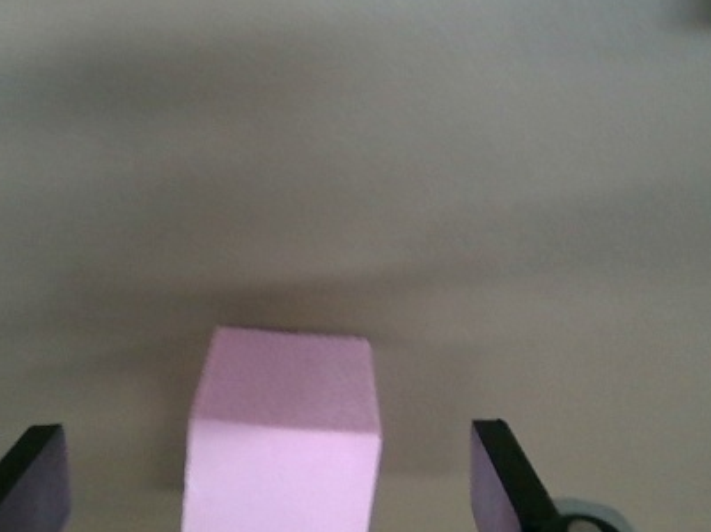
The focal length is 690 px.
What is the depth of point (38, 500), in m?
0.132
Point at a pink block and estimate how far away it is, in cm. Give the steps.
Position in the image: (286, 438)
Endpoints: (189, 452), (376, 467)
Size in the image = √((376 − 189)² + (467 − 452)²) = 188 px
Actual size ≈ 5.9 cm
Depth = focal length × actual size / size in the image = 690 × 5.9 / 188 = 21.7 cm
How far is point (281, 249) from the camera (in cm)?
25.8
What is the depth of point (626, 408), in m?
0.274
